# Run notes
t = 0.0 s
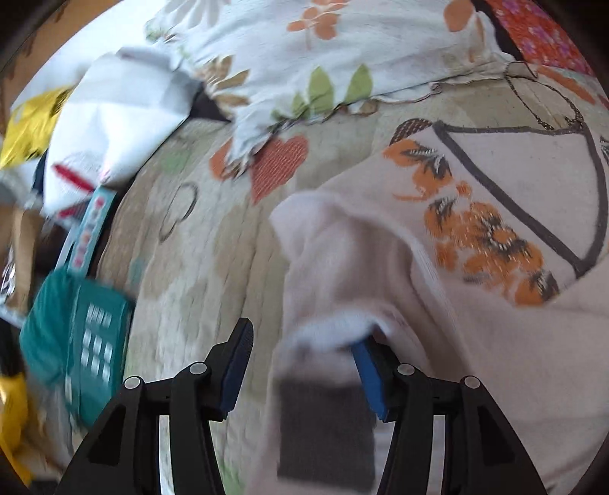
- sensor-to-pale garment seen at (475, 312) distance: 10.6 cm.
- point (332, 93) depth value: 21.0 cm.
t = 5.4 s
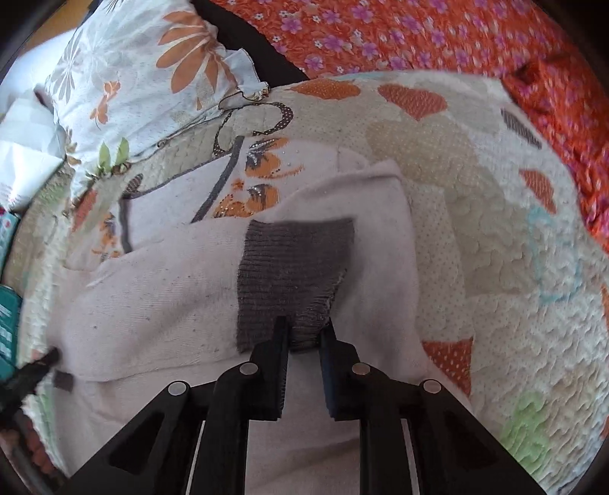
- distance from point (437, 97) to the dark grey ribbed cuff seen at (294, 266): 29.0 cm.
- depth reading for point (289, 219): 15.3 cm.
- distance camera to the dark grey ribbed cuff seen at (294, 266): 13.1 cm.
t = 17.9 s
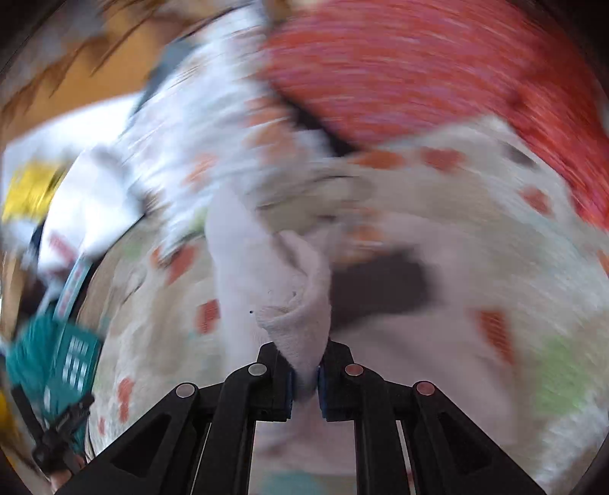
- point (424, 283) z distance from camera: 21.5 cm.
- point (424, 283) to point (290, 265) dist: 15.9 cm.
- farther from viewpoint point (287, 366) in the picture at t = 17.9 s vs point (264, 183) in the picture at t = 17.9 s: Point (264, 183) in the picture at t = 17.9 s.
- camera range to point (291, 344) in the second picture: 11.2 cm.
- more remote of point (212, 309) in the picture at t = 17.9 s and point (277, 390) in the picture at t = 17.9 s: Point (212, 309) in the picture at t = 17.9 s.
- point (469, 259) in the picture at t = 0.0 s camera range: 12.1 cm.
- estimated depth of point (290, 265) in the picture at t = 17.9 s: 12.8 cm.
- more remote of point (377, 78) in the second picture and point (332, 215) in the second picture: Point (377, 78) in the second picture.
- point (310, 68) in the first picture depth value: 19.4 cm.
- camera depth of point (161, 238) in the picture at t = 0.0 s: 34.8 cm.
